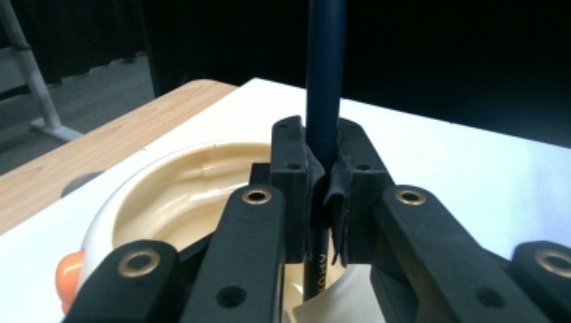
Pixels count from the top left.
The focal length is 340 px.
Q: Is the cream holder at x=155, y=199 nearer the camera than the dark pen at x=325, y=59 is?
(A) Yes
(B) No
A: (B) No
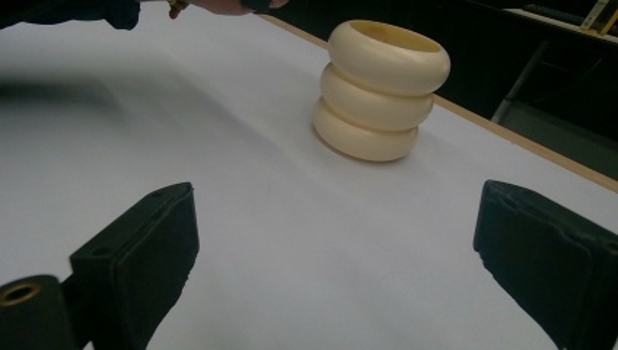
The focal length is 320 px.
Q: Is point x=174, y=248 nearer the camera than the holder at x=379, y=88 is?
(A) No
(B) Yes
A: (B) Yes
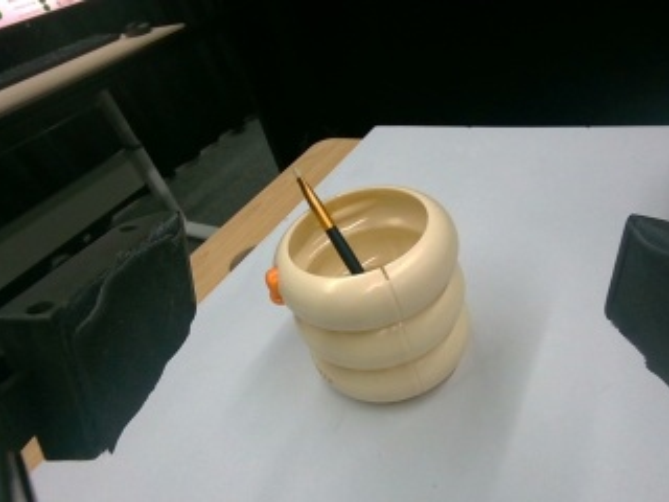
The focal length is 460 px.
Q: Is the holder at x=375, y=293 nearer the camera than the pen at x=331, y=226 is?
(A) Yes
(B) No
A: (A) Yes
